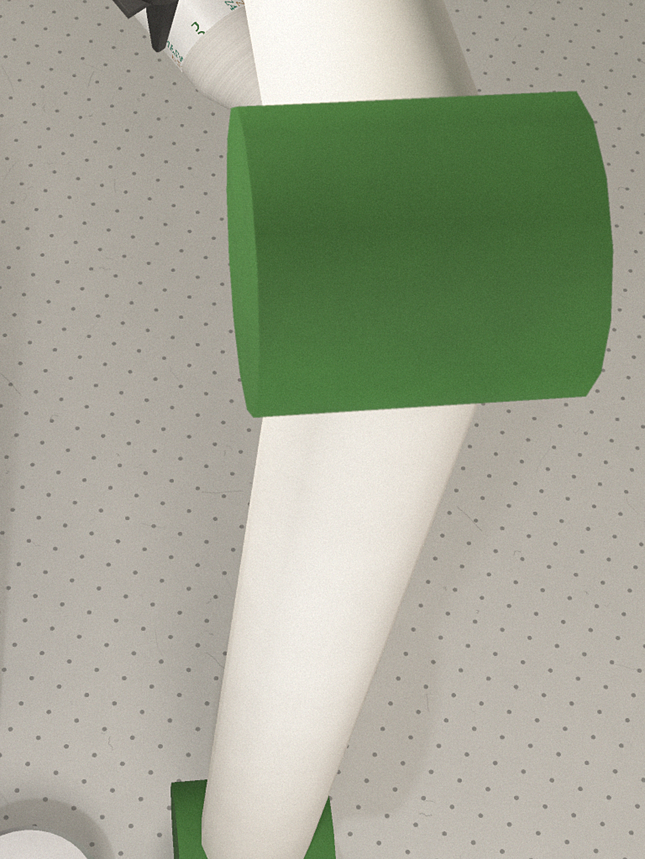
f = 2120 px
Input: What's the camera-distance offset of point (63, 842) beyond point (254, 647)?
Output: 45 centimetres
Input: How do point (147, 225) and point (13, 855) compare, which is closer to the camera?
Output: point (13, 855)
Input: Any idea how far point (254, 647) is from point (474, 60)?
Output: 90 centimetres
